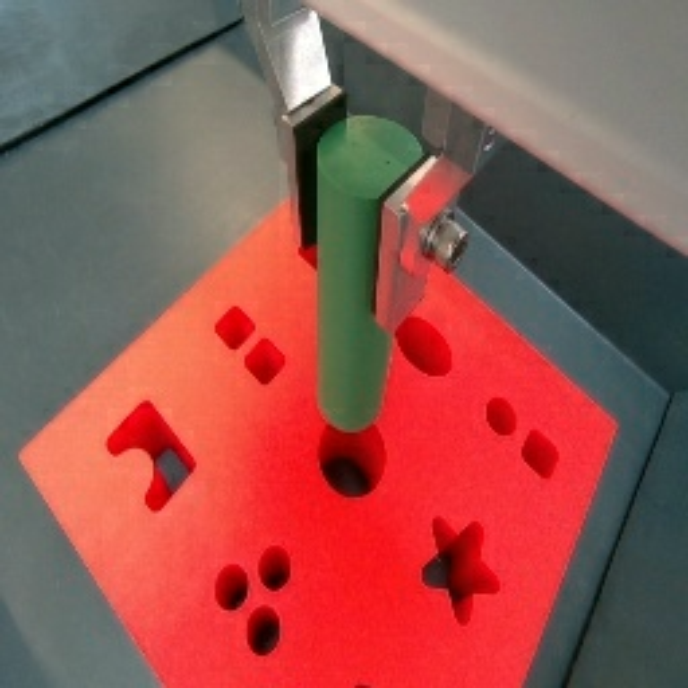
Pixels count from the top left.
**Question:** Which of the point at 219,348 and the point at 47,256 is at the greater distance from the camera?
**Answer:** The point at 47,256.

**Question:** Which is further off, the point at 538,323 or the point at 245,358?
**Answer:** The point at 538,323.

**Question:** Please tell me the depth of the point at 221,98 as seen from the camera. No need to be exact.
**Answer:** Around 16 inches.

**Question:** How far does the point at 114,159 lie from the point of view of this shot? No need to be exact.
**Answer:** Around 14 inches.

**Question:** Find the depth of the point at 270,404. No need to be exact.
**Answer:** Around 9 inches.

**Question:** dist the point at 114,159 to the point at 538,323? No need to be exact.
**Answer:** Around 15 inches.

